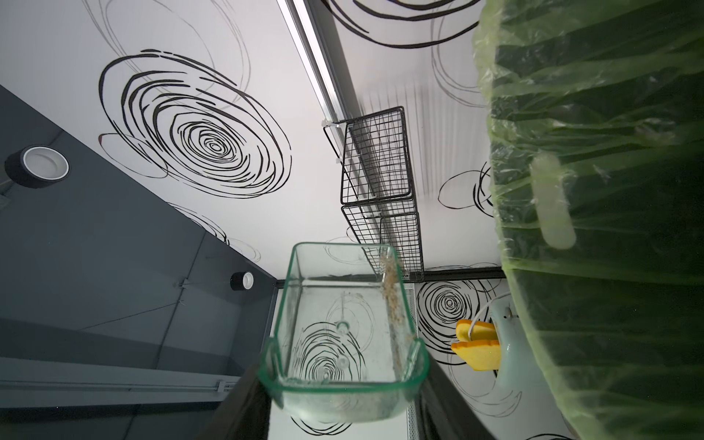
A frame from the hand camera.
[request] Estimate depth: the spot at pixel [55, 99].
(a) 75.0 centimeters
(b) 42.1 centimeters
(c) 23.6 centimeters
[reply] b
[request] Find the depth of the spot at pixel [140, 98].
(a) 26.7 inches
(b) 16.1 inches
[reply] b
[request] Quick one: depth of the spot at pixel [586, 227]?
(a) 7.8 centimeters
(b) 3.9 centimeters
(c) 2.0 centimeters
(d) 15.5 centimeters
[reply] d
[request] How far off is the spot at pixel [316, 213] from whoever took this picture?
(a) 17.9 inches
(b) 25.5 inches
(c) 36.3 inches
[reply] b
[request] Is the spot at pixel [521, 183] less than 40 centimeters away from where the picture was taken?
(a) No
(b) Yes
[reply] b
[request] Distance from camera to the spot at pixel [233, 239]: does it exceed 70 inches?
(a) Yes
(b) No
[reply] b
